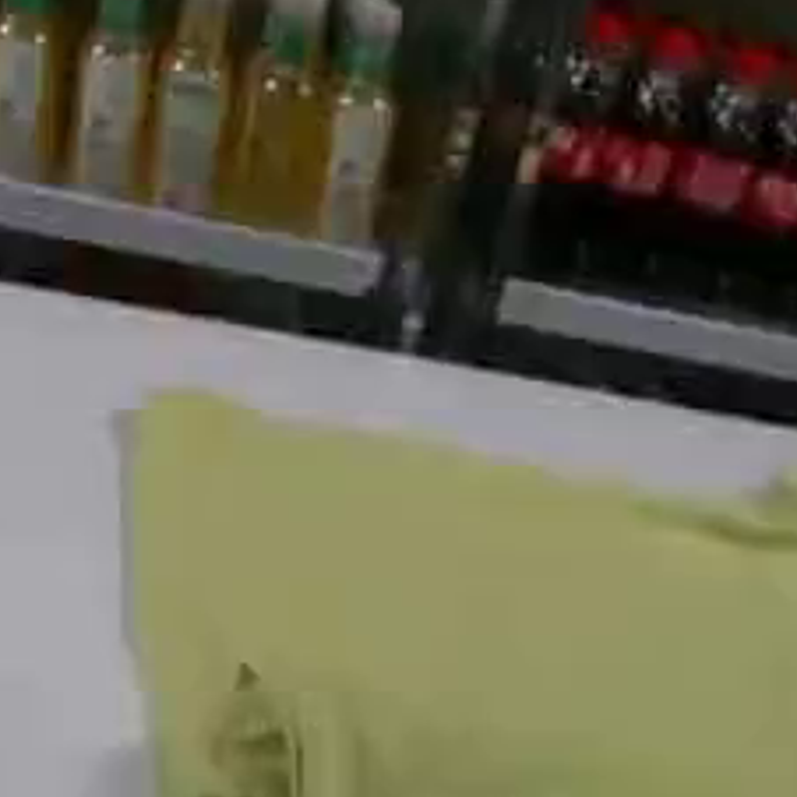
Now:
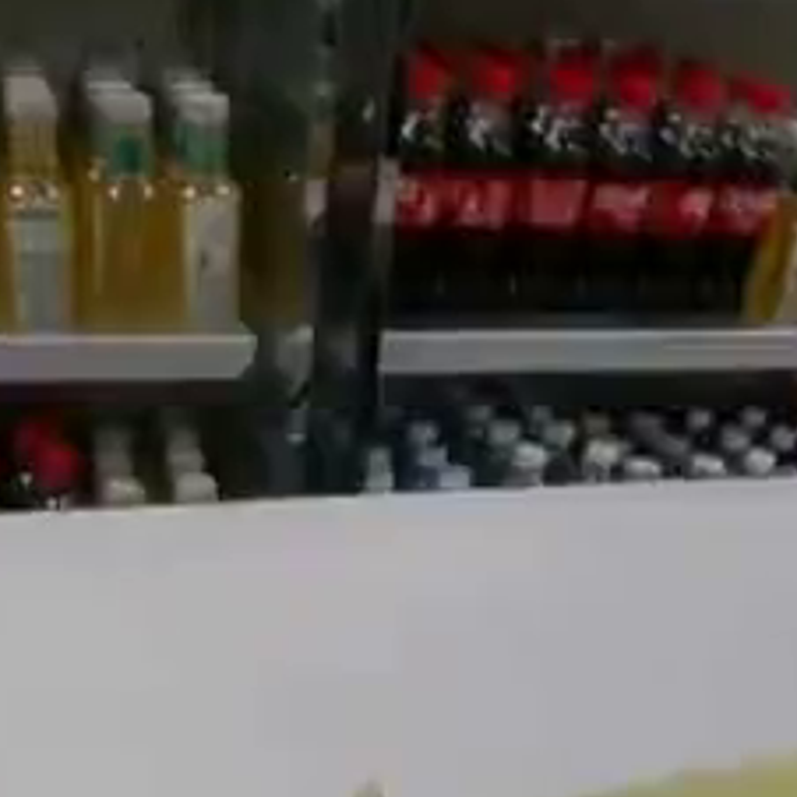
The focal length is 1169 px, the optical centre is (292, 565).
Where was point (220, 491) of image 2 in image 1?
hidden
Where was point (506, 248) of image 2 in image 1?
[654, 222]
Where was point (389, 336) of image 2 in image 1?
[514, 284]
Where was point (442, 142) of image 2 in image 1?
[609, 97]
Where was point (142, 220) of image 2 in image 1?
[295, 118]
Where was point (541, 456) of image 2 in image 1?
hidden
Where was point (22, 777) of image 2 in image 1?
[12, 473]
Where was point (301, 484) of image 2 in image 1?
hidden
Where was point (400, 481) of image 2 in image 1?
hidden
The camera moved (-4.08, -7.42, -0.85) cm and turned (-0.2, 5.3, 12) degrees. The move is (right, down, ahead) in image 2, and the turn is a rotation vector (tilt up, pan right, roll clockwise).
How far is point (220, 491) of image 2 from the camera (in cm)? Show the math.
In image 1: hidden, so can't triangulate
Estimated depth: about 115.9 cm
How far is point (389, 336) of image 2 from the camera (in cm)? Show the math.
In image 1: (514, 284)
Lens distortion: small
Corrected for the turn = (514, 284) rotated by (0.2, -5.3, -12) degrees = (342, 254)
Shift in y = 254 - 336 = -82 px
Pixels from centre = 254 - 565 = -311 px
Depth = (focal length * move down - pixels from centre * move ahead) / shift = (1169 * (-7.42) - (-311) * (-0.85)) / (-82) = (-8673.98 - 264.35) / (-82) = -8938.33 / (-82) = 109.0 cm
